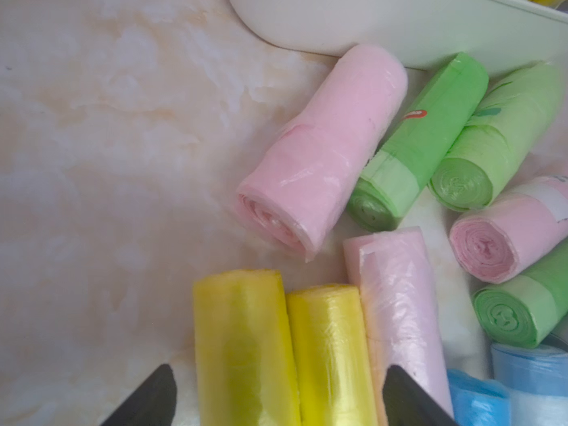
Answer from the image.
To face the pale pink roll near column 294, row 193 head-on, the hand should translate 0.8 cm right and 3.9 cm up.
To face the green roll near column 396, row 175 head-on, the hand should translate 7.4 cm right and 3.8 cm up.
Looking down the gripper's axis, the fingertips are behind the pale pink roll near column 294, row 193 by 6.8 cm.
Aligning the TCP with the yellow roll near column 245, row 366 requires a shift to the left.
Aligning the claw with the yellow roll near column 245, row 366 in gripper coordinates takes 1.5 cm left and 2.2 cm down.
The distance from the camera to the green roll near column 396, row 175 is 16.9 cm.
